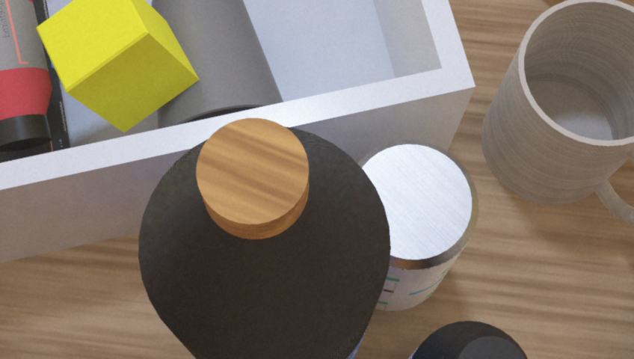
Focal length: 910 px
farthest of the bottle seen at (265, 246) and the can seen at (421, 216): The can
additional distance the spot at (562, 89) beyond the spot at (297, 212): 33.6 cm
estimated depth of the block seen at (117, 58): 45.7 cm
